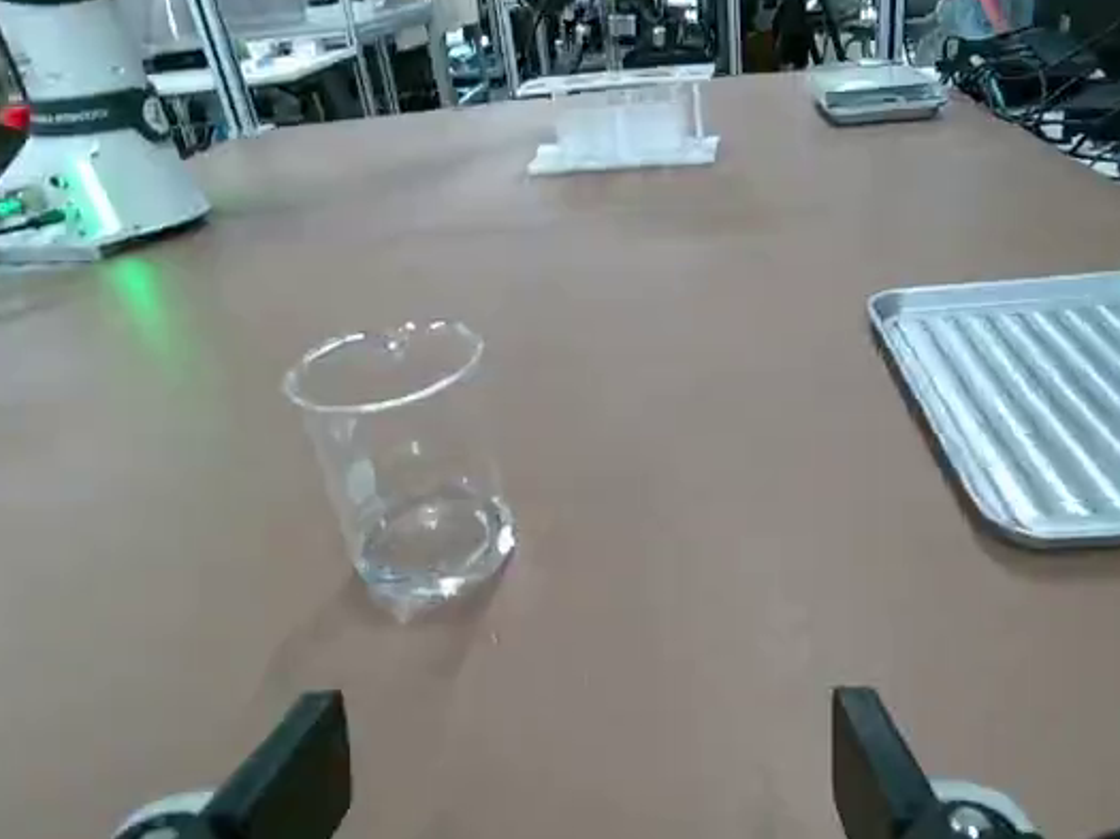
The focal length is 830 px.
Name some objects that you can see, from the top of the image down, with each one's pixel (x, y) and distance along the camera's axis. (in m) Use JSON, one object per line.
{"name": "gray flat box", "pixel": [867, 92], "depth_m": 1.072}
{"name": "clear glass beaker", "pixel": [395, 425], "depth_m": 0.307}

